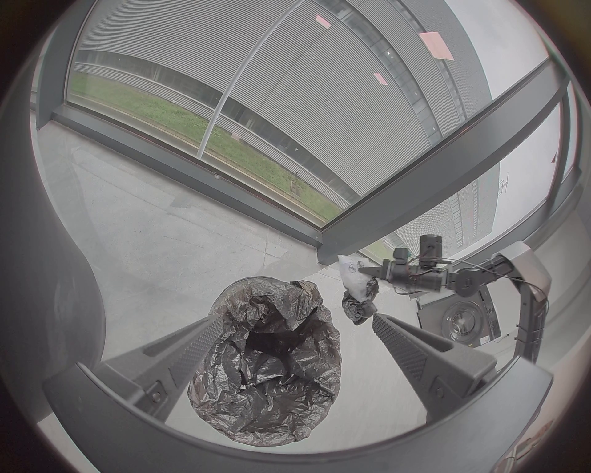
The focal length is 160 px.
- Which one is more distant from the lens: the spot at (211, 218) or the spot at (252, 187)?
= spot at (252, 187)
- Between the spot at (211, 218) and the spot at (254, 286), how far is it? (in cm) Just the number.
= 36.9
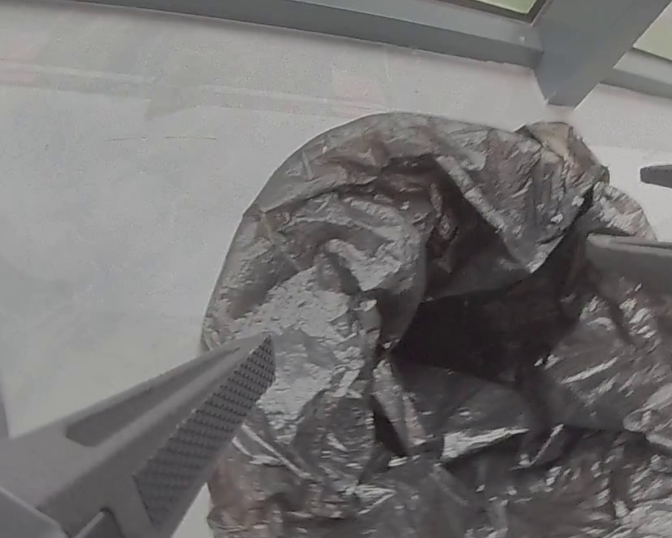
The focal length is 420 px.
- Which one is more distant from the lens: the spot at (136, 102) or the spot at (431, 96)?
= spot at (431, 96)
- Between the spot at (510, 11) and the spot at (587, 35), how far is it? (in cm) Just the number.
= 15.8
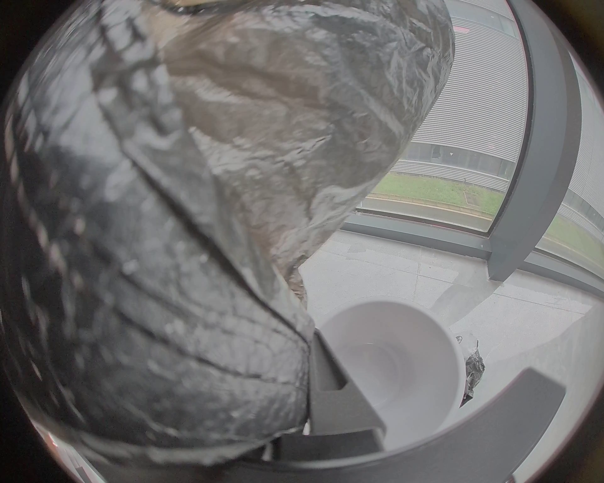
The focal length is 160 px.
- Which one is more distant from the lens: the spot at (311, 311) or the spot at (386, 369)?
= spot at (311, 311)
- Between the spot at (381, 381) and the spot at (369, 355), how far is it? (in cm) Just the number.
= 7.2
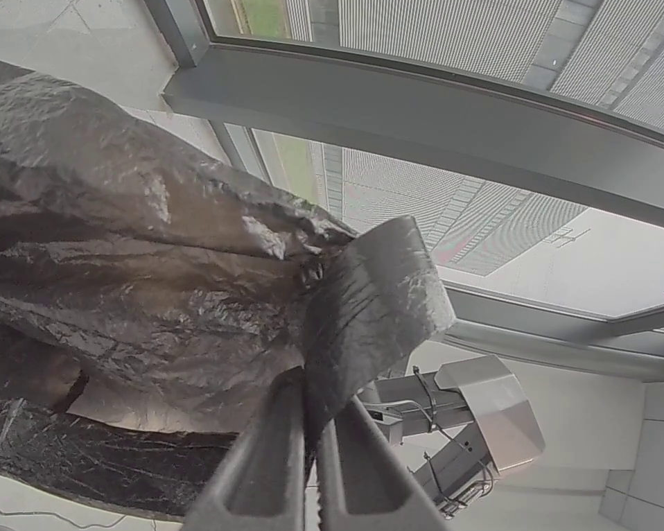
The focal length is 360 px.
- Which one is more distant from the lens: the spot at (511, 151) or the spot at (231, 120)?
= spot at (231, 120)
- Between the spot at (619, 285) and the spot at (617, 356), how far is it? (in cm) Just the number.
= 102.2
